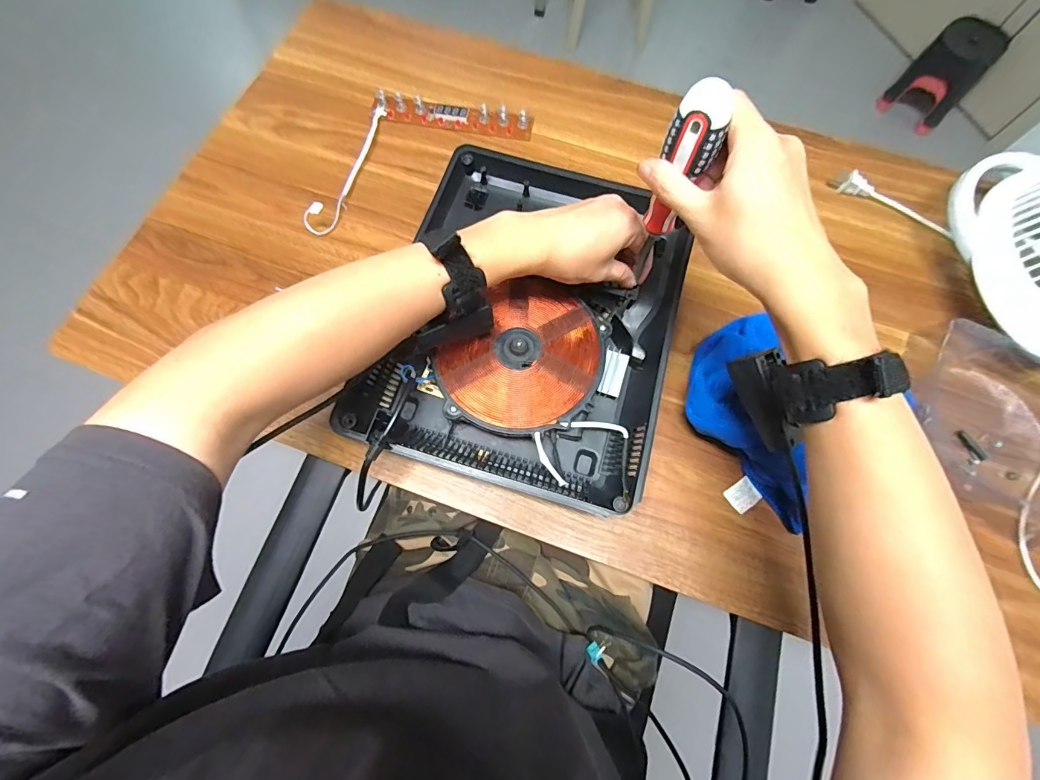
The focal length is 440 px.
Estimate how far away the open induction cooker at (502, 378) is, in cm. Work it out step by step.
Edges: (568, 170), (478, 477)
Actual span across the line of sight ~ 31.8 cm
Apparent span = sqrt((568 - 478)**2 + (477 - 170)**2) = 320 px
Depth = focal length * actual span / apparent span = 440 * 31.8 / 320 = 43.7 cm
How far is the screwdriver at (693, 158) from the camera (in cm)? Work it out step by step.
Edges: (708, 77), (640, 278)
Actual span across the line of sight ~ 16.6 cm
Apparent span = sqrt((708 - 640)**2 + (278 - 77)**2) = 212 px
Depth = focal length * actual span / apparent span = 440 * 16.6 / 212 = 34.5 cm
